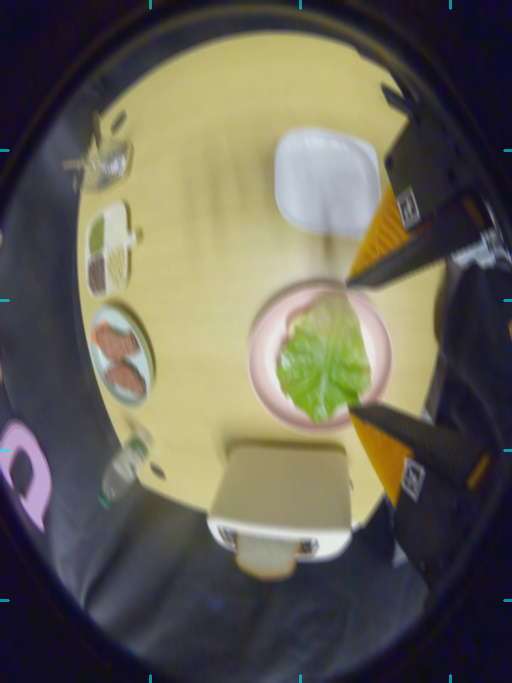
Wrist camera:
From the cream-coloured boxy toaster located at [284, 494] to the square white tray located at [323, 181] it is 40.7 centimetres.
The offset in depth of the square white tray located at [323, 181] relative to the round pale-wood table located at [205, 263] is -8.1 centimetres.
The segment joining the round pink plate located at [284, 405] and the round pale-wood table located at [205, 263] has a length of 23.6 centimetres.
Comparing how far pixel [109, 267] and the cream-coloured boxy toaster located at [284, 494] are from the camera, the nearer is the cream-coloured boxy toaster located at [284, 494].
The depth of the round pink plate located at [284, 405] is 32.5 centimetres.
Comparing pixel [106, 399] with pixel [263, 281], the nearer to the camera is pixel [263, 281].
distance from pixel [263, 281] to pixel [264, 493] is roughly 28.9 centimetres
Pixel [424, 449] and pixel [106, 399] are 69.8 centimetres apart.
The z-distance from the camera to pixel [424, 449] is 5.8 centimetres.
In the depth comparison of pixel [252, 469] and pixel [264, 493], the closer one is pixel [264, 493].
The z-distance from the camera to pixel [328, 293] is 25.5 centimetres.
